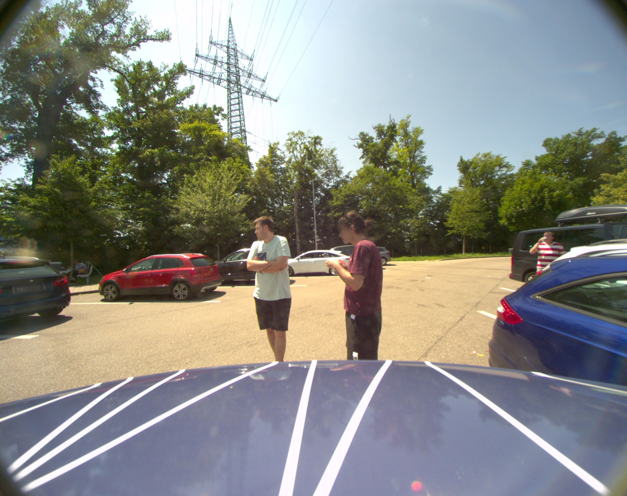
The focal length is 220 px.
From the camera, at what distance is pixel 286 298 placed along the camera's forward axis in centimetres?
259

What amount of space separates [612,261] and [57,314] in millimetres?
10389

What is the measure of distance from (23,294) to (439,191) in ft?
149

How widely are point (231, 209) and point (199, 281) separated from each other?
1031cm

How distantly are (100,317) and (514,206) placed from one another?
35.1 m

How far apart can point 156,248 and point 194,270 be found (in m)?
18.2

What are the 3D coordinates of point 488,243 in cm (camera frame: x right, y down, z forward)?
(2841, -122, 3597)

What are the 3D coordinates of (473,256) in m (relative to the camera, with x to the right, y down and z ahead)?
(16.49, 0.66, 22.91)

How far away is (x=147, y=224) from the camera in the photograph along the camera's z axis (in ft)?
69.4

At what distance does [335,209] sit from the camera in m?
27.3

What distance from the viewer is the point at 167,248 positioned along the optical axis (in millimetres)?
20049

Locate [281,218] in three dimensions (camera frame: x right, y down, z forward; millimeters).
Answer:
(-3691, -3526, 24648)

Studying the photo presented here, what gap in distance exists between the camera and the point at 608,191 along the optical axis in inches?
570

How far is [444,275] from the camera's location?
1169 centimetres

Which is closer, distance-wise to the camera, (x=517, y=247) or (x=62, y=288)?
(x=62, y=288)

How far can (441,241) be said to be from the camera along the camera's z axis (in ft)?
113

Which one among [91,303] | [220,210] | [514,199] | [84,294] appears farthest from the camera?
[514,199]

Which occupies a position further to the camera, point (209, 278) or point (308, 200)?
point (308, 200)

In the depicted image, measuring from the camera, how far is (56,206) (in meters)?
11.2

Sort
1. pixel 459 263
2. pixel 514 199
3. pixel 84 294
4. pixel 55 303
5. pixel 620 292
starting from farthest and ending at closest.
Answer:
1. pixel 514 199
2. pixel 459 263
3. pixel 84 294
4. pixel 55 303
5. pixel 620 292

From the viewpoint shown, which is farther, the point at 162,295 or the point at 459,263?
the point at 459,263

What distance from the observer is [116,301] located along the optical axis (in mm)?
7103

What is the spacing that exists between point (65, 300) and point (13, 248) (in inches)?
746
